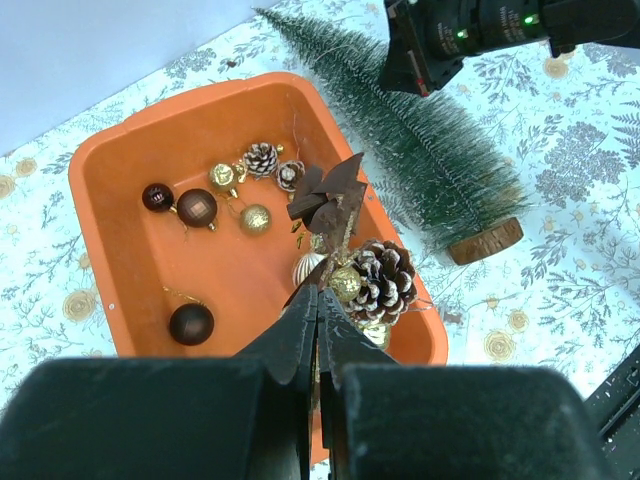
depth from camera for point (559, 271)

0.501 meters

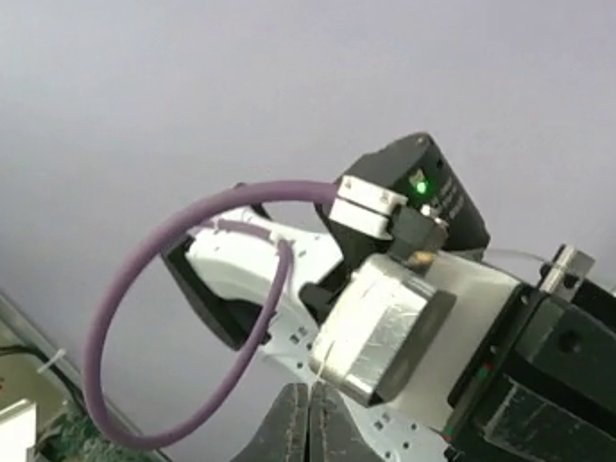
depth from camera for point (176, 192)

0.829 meters

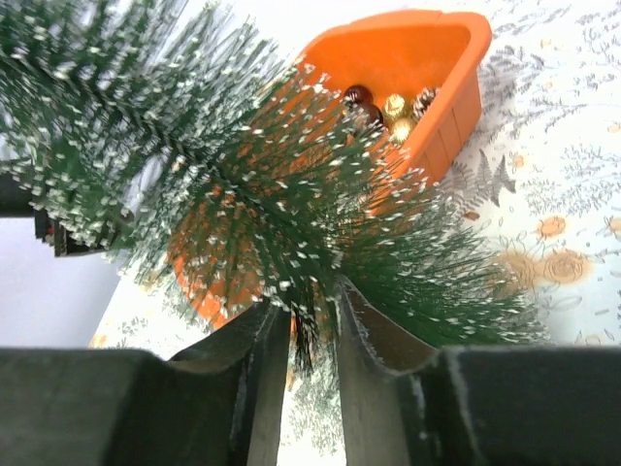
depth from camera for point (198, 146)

0.111 meters

